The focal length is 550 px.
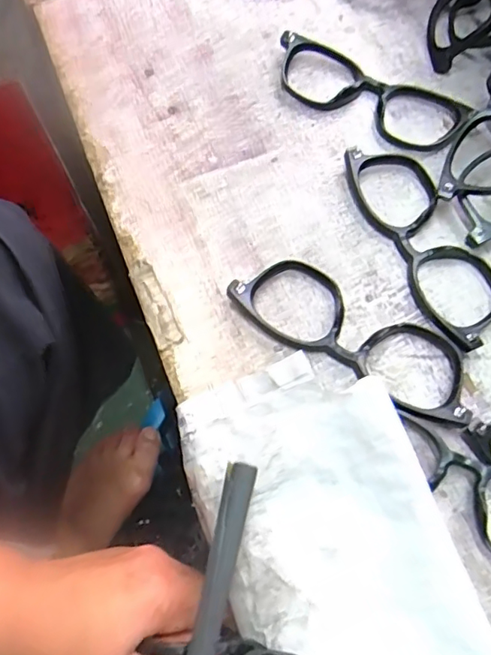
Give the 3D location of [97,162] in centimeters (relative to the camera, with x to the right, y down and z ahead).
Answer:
(-9.5, -10.6, 35.2)

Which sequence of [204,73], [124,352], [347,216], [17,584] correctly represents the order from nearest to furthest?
1. [17,584]
2. [347,216]
3. [204,73]
4. [124,352]

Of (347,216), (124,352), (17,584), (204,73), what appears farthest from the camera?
(124,352)

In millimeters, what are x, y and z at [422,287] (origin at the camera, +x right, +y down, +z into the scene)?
(102, -23, 317)

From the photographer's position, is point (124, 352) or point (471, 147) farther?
point (124, 352)

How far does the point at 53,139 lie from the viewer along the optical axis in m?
0.70

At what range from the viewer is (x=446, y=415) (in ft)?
0.91

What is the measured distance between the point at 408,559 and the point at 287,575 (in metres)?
0.06

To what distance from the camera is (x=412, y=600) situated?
0.25 metres

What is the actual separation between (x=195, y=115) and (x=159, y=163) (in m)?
0.04

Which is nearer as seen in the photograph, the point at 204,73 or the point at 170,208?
the point at 170,208

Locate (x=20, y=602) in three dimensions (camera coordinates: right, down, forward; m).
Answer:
(-0.103, 0.126, 0.253)

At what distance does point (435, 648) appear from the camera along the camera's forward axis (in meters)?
0.24

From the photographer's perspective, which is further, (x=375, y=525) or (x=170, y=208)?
(x=170, y=208)

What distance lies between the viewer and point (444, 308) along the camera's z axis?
31.4cm

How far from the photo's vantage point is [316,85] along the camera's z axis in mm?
375

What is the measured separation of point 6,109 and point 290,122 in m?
0.44

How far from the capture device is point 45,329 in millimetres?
320

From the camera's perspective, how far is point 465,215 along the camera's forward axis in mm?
336

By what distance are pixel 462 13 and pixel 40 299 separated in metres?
0.36

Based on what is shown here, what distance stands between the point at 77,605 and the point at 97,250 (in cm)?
69.1

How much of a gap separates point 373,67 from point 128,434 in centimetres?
42.7

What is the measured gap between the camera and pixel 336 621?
0.25m
